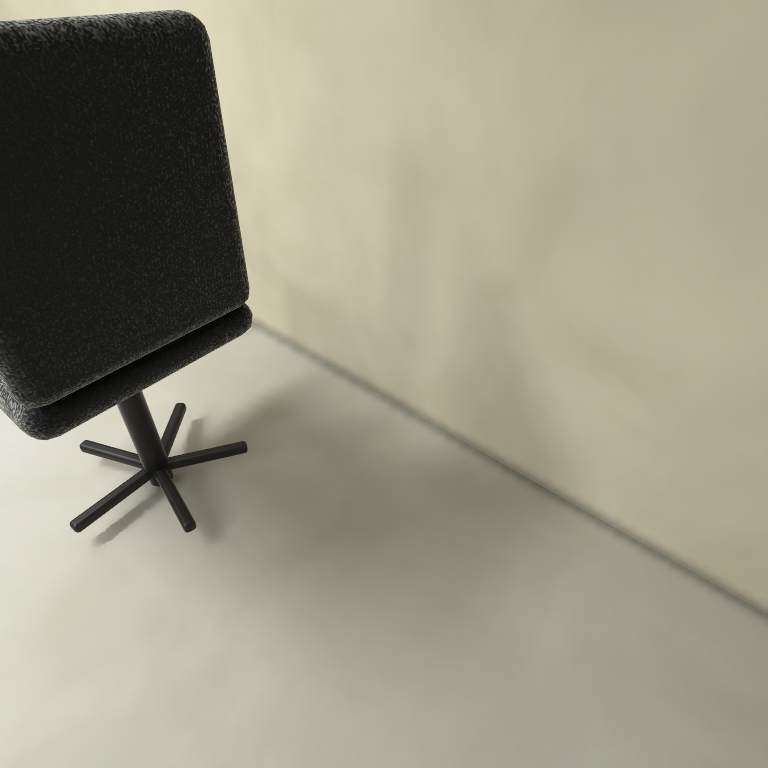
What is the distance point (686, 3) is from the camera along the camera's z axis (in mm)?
720

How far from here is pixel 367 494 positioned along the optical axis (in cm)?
135.4

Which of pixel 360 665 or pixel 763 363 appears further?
pixel 360 665

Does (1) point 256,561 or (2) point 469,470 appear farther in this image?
(2) point 469,470

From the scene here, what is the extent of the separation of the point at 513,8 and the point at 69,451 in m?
1.489

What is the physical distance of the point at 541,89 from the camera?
0.895m

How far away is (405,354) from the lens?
147.7cm

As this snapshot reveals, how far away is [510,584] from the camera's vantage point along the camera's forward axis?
1177 millimetres

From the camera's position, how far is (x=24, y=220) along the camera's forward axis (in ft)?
2.096

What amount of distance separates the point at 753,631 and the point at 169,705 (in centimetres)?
122.8

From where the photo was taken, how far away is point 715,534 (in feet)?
3.692

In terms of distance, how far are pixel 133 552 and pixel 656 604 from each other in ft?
3.987

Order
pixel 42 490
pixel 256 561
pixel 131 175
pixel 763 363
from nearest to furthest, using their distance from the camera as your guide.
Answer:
pixel 131 175
pixel 763 363
pixel 256 561
pixel 42 490

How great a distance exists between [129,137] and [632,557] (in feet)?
4.375

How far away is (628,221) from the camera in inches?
35.97

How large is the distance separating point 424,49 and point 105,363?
829mm

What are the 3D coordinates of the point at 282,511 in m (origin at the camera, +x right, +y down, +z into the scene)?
(-0.260, 0.327, 1.306)

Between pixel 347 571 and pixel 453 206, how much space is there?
0.866 meters

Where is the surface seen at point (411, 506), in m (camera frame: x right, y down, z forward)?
(0.072, 0.320, 1.330)

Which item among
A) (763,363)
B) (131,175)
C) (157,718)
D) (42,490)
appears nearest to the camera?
(131,175)

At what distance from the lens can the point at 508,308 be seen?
3.841 feet

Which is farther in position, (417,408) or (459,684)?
(417,408)

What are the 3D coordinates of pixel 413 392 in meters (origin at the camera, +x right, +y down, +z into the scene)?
(0.089, 0.026, 1.541)
